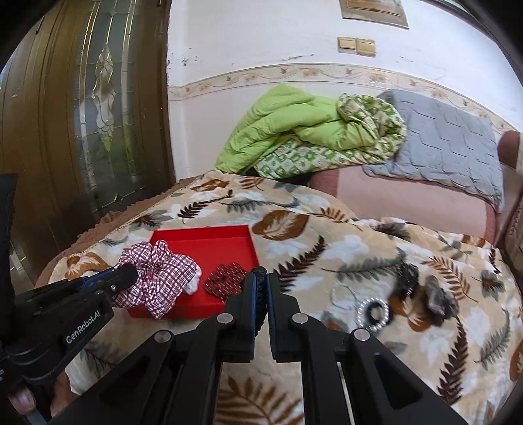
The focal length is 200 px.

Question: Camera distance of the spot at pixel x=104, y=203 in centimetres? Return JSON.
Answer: {"answer_cm": 77.4}

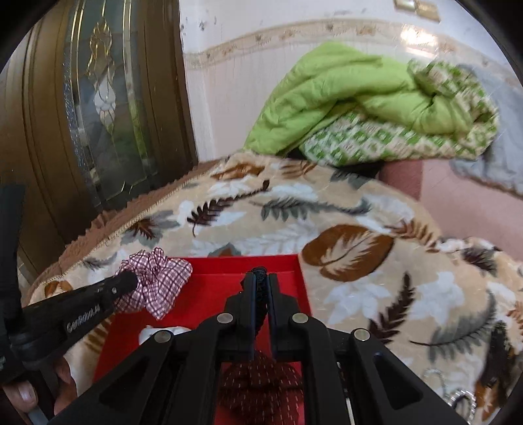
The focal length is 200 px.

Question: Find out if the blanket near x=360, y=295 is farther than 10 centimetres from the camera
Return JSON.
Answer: {"answer": true}

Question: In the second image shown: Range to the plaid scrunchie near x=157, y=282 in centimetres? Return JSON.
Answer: {"answer_cm": 17.5}

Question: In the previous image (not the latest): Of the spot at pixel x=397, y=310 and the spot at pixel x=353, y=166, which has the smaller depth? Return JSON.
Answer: {"answer": "spot at pixel x=397, y=310"}

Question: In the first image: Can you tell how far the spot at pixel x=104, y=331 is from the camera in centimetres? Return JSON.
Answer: {"answer_cm": 21.6}

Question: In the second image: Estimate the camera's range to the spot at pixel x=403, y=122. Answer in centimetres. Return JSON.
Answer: {"answer_cm": 31.0}

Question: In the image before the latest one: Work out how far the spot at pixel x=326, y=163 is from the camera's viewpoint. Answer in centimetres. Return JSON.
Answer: {"answer_cm": 59.6}

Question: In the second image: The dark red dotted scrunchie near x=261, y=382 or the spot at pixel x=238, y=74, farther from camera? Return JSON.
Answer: {"answer": "spot at pixel x=238, y=74"}

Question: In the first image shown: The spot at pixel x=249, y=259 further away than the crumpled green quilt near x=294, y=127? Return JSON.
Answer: {"answer": false}

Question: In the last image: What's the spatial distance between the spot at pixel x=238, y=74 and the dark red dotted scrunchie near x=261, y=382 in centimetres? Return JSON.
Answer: {"answer_cm": 97.5}

